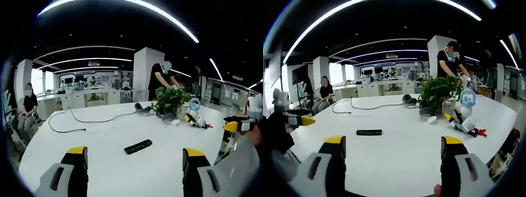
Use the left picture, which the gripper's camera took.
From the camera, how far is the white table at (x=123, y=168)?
about 1 foot
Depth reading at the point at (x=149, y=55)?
about 9 feet
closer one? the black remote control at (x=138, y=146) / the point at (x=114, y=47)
the black remote control at (x=138, y=146)
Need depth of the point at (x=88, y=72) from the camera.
about 14 feet
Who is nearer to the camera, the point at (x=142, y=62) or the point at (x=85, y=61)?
the point at (x=142, y=62)
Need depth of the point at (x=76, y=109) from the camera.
about 3 feet
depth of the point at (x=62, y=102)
about 6 feet
